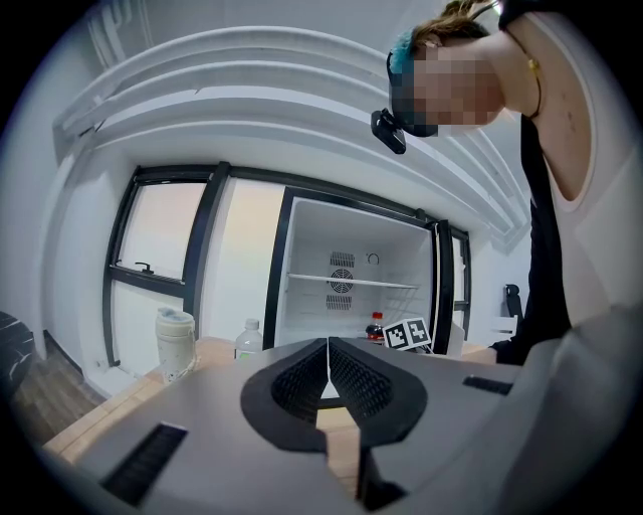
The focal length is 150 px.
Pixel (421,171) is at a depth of 1001 mm.
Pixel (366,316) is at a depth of 520 mm.
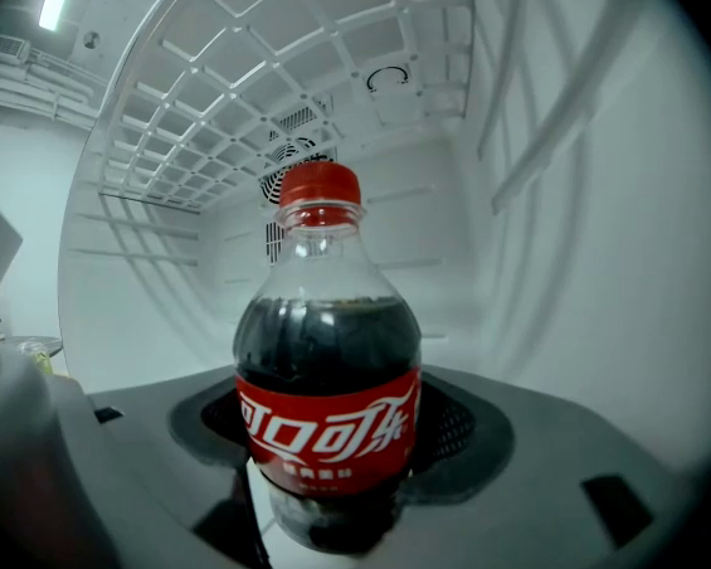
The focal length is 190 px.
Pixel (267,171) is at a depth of 180 mm.
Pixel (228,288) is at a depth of 230 mm.
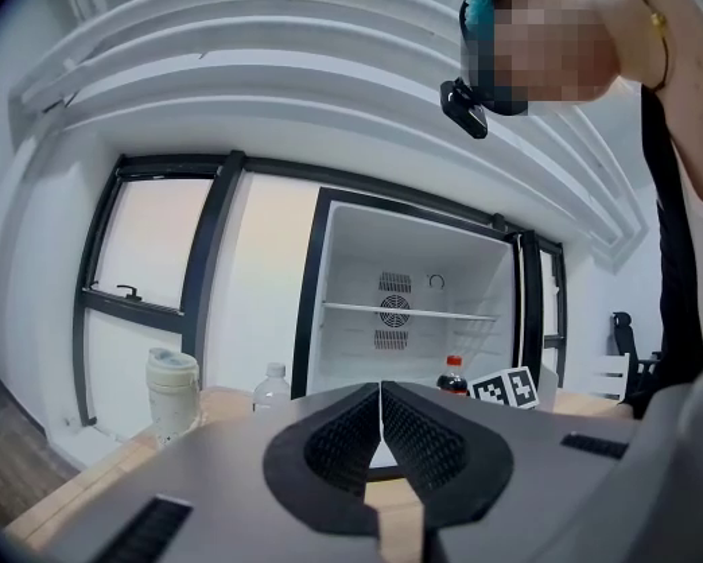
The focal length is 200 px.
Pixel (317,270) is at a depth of 284 mm.
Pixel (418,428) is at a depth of 74 mm.
